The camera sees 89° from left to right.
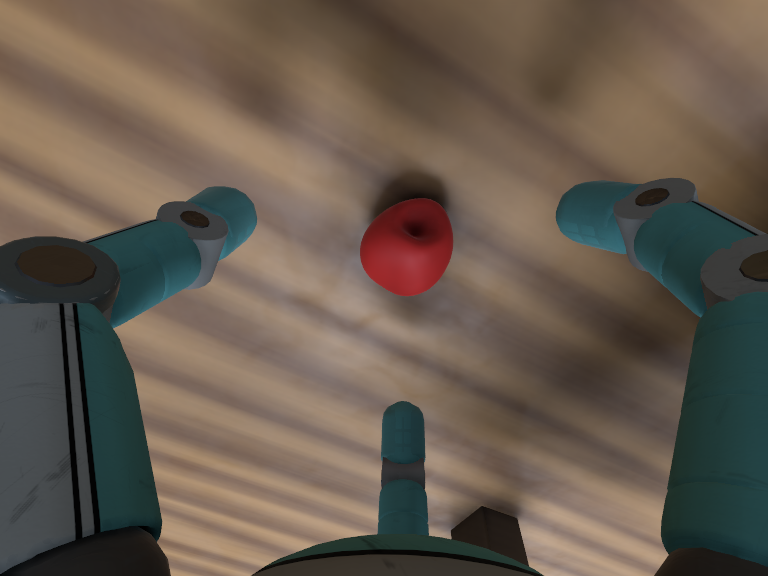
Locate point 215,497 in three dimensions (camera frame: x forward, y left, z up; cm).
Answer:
(35.2, 15.1, -18.7)

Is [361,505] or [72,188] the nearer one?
[72,188]

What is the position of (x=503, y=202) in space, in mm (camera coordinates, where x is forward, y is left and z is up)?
(199, -60, 43)

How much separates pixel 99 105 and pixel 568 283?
253 millimetres

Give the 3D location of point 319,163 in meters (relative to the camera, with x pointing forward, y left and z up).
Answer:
(0.192, 0.031, 0.061)

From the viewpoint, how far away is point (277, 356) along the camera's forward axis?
26.0cm

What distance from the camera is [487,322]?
0.240 m

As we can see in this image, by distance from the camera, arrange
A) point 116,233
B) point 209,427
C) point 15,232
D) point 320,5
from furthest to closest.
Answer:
point 209,427, point 15,232, point 320,5, point 116,233

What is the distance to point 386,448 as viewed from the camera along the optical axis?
0.190m

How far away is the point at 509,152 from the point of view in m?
0.186

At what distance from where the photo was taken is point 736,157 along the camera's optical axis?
0.184 m

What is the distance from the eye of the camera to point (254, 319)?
244 mm

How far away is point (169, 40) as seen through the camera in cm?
16.7

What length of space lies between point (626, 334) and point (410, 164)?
0.169m

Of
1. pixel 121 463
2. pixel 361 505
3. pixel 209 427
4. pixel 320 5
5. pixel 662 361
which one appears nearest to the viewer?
pixel 121 463

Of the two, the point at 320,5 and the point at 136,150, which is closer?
the point at 320,5

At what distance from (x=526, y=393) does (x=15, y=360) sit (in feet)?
0.874

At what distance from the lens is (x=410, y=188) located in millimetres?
197

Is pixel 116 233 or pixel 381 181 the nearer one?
pixel 116 233

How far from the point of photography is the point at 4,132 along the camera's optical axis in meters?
0.189

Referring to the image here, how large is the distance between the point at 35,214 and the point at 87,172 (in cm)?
4.4

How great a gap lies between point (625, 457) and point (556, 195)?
9.03 inches

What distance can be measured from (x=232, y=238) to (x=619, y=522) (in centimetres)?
41.0
